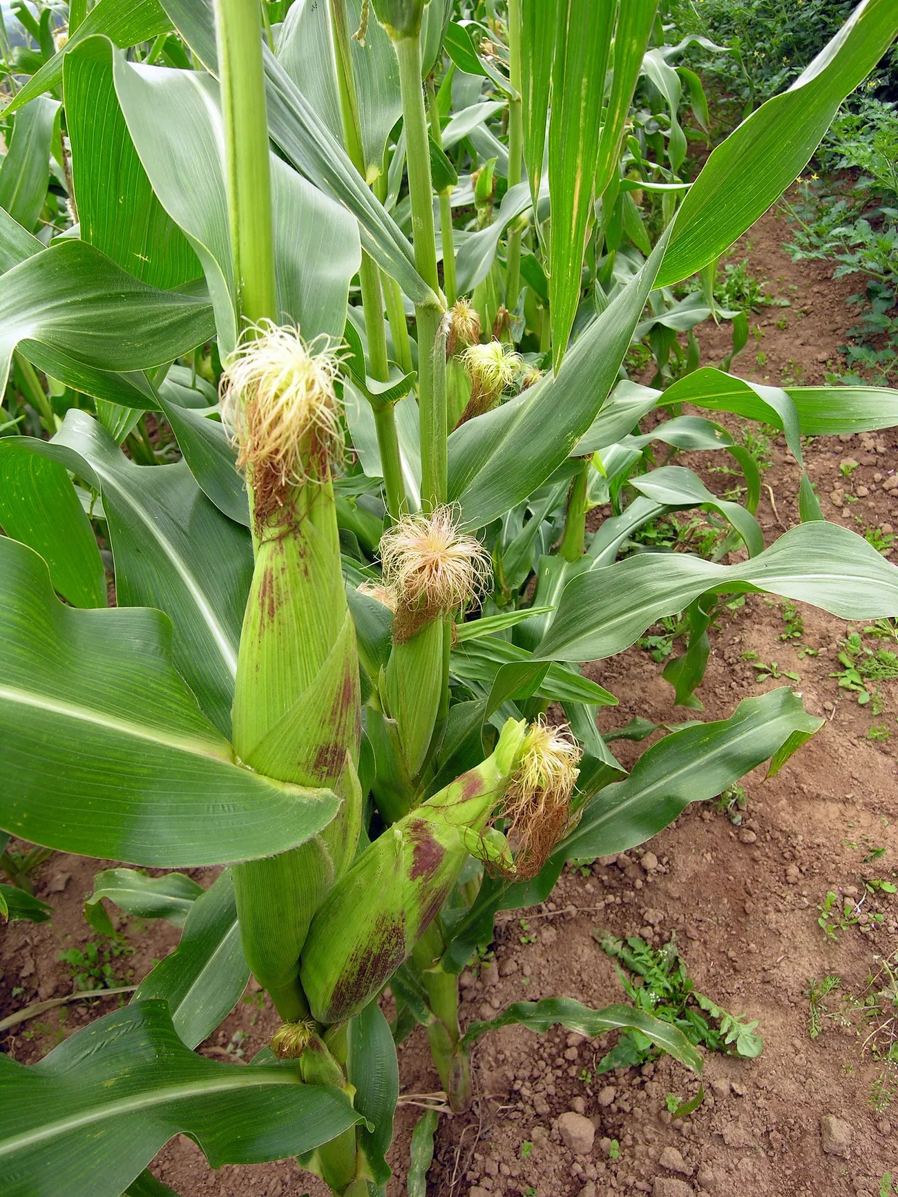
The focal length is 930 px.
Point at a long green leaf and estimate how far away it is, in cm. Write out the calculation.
Pixel: (540, 413)
Edges: (463, 516), (662, 238)
Span in pixels = √((662 - 463)² + (516 - 238)²) = 342 px
Physical span ≈ 21.7 cm
Distance from the camera = focal length · physical span / span in pixels = 930 · 21.7 / 342 = 59.0 cm
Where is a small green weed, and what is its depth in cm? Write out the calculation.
Pixel: (669, 1003)
Edges: (593, 937), (752, 1057)
Span in pixels = √((752 - 593)² + (1057 - 937)²) = 199 px
Physical span ≈ 18.6 cm
Distance from the camera = focal length · physical span / span in pixels = 930 · 18.6 / 199 = 86.9 cm
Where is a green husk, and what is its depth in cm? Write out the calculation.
Pixel: (295, 723)
Edges: (287, 1015), (310, 479)
Span in pixels = √((310 - 287)² + (1015 - 479)²) = 536 px
Physical span ≈ 24.6 cm
Distance from the camera = focal length · physical span / span in pixels = 930 · 24.6 / 536 = 42.7 cm
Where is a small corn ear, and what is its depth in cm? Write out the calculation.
Pixel: (399, 889)
Edges: (310, 1007), (521, 724)
Span in pixels = √((521 - 310)² + (1007 - 724)²) = 353 px
Physical span ≈ 19.0 cm
Distance from the camera = focal length · physical span / span in pixels = 930 · 19.0 / 353 = 50.1 cm
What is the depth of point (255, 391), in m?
0.385
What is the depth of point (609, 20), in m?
0.395
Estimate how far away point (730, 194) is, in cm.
52.4
